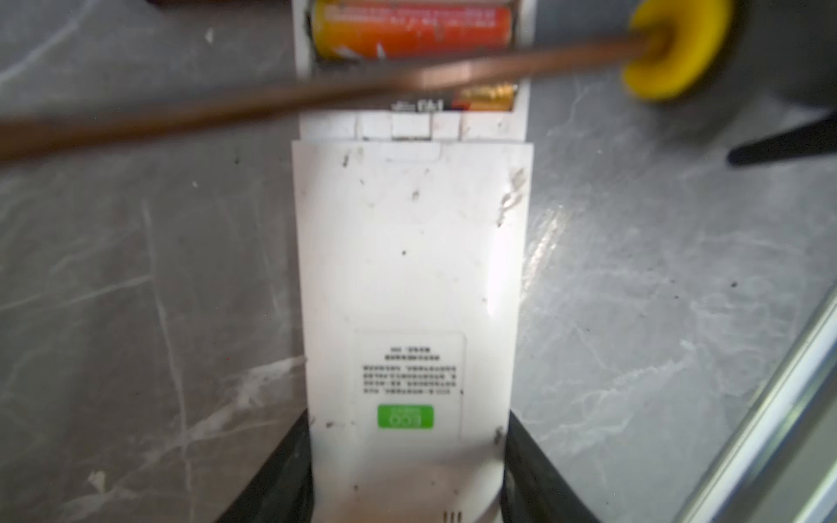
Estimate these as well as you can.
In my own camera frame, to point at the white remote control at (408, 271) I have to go up.
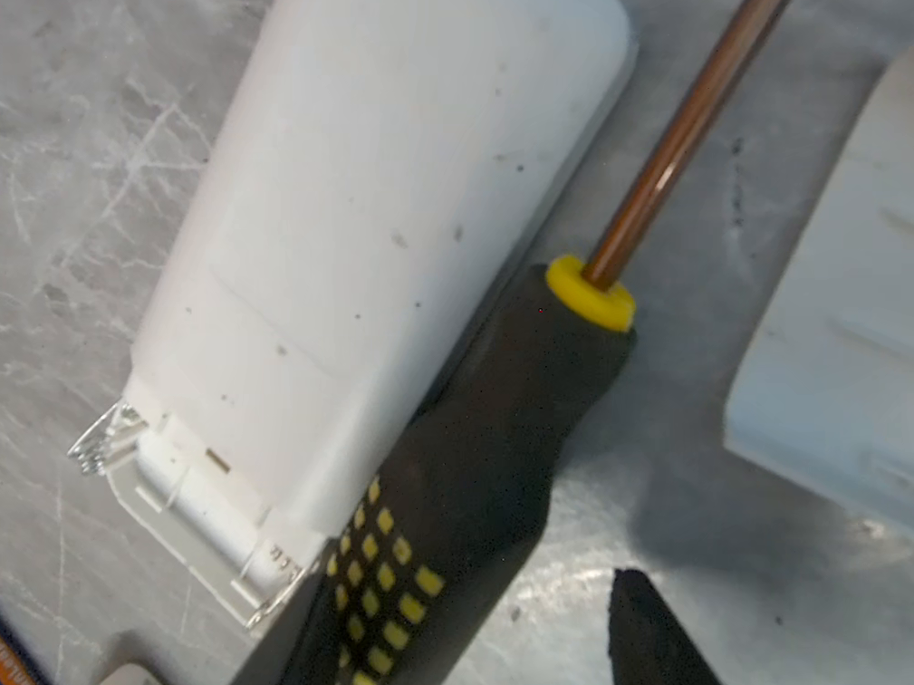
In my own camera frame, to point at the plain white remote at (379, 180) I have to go up.
